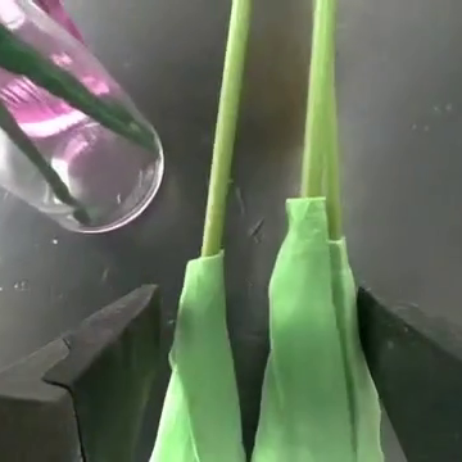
**how much further does the gripper need to advance to be level with the green stem at <230, 81>
A) 215 millimeters
B) 52 millimeters
C) 105 millimeters**
C)

**For alignment with the green stem at <230, 81>, what lateral step should the arm take, in millimetres?**
9 millimeters to the left

